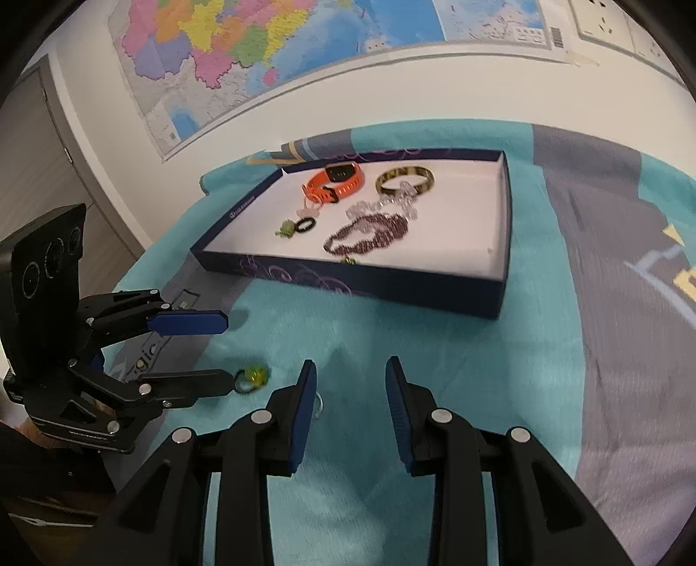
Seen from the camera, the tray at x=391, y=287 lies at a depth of 15.3 centimeters.
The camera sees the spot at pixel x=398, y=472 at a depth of 10.0 centimeters.
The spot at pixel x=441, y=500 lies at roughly 4.7 centimeters from the camera.
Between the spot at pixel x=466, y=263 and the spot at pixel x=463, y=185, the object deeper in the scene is the spot at pixel x=463, y=185.
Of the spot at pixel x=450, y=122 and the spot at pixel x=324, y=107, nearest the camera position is the spot at pixel x=450, y=122.
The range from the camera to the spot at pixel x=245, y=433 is 6.7 centimeters.
